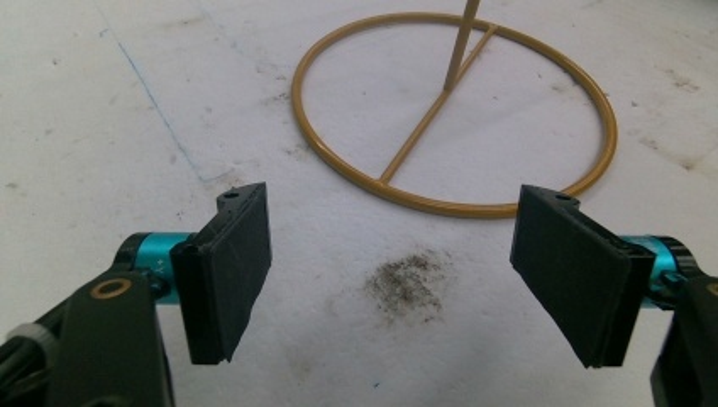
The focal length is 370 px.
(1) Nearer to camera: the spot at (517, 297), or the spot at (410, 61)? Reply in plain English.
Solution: The spot at (517, 297) is closest.
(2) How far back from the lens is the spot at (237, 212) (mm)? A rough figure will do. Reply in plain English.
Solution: 80 mm, roughly.
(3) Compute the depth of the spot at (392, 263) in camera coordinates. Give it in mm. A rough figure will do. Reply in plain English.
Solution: I'd say 131 mm.
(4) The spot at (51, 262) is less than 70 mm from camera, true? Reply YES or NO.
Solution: NO.
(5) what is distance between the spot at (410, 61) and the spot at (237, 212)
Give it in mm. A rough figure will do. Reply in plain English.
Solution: approx 171 mm
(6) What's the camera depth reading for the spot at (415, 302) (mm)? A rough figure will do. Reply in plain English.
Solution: Its depth is about 122 mm.
